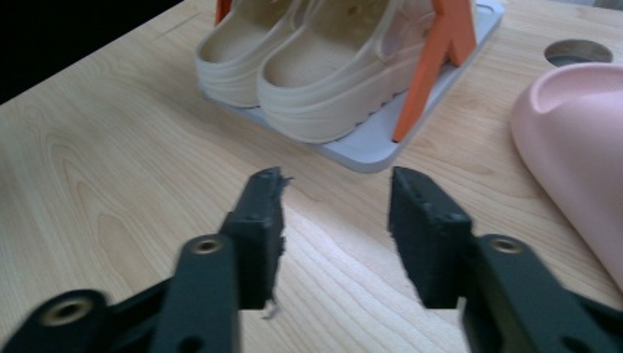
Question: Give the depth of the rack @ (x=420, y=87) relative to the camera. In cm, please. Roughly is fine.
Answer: It's roughly 23 cm from the lens.

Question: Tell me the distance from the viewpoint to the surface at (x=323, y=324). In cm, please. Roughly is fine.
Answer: It's 19 cm away.

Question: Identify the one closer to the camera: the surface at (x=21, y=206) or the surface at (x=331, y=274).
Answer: Pretty sure it's the surface at (x=331, y=274).

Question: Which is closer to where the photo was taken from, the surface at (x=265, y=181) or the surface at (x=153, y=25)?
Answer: The surface at (x=265, y=181), it seems.

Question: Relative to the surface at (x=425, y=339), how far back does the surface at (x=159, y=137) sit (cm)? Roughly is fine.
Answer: About 15 cm further away.

